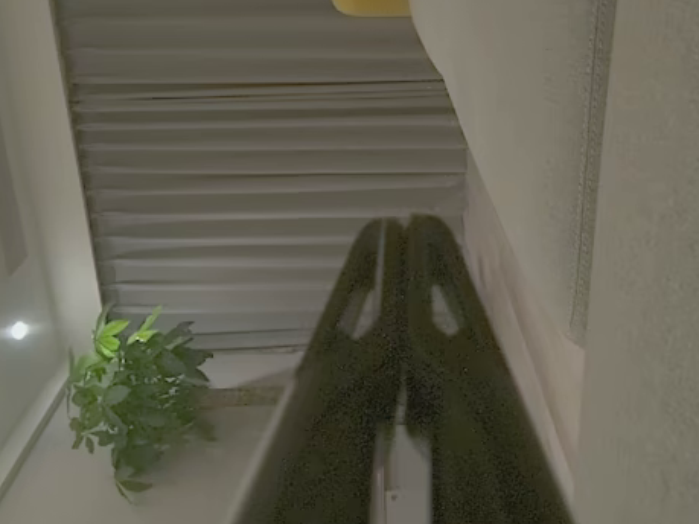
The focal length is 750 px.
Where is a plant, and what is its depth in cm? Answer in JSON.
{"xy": [134, 384], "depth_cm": 342.6}
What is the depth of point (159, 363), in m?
3.528
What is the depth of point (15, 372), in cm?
390.3
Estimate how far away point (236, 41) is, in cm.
381.8
